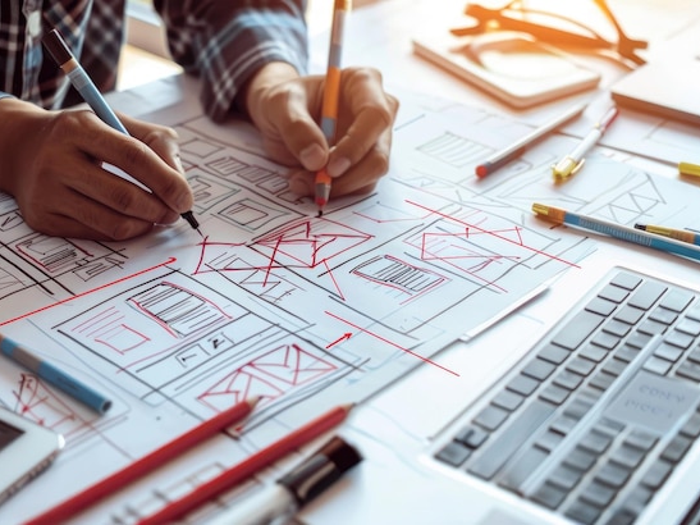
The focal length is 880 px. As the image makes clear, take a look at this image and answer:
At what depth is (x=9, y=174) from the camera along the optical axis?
0.79 metres

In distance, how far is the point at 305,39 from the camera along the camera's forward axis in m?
1.10

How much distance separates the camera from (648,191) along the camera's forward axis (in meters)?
0.84

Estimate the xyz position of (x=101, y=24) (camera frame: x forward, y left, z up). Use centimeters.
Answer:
(118, 33, 32)

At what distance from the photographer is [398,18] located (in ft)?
4.17

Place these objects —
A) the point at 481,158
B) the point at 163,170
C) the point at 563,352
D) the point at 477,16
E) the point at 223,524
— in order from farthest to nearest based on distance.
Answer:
the point at 477,16 → the point at 481,158 → the point at 163,170 → the point at 563,352 → the point at 223,524

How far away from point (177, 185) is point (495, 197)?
0.30 meters

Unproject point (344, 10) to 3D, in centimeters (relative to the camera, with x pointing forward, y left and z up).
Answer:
(84, 0, 24)

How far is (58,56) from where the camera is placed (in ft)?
2.42

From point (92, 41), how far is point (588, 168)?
2.26 feet

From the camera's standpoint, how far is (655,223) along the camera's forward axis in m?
0.78

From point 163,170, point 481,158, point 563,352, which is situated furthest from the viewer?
point 481,158

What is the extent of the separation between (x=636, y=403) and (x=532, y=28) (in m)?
0.74

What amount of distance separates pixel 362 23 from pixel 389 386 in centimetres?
80

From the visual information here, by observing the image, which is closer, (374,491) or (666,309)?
(374,491)

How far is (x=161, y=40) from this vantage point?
94.7 inches

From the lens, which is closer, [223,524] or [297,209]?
[223,524]

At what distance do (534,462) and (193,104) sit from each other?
2.13ft

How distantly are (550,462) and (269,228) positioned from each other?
0.35 metres

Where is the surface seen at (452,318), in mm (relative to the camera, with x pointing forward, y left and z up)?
(643, -74, -41)

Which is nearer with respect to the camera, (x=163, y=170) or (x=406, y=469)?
(x=406, y=469)

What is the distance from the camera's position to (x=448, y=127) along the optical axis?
961 mm

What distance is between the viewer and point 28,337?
0.60 metres
